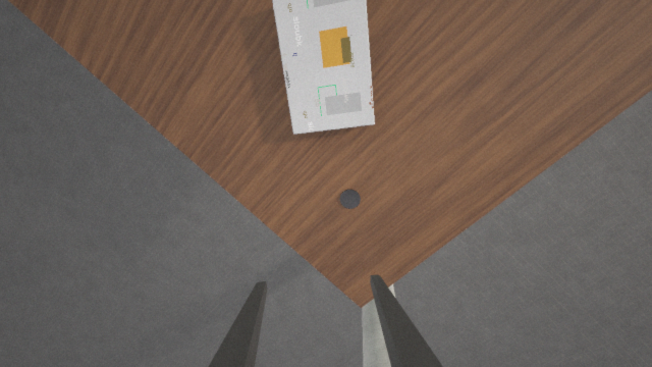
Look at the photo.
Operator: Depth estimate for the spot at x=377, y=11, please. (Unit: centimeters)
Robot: 19.8 centimeters or so.
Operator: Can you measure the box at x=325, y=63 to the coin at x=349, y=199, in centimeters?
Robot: Straight line: 12.4 centimeters.
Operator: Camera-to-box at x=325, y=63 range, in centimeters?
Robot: The camera is 19.3 centimeters from the box at x=325, y=63.
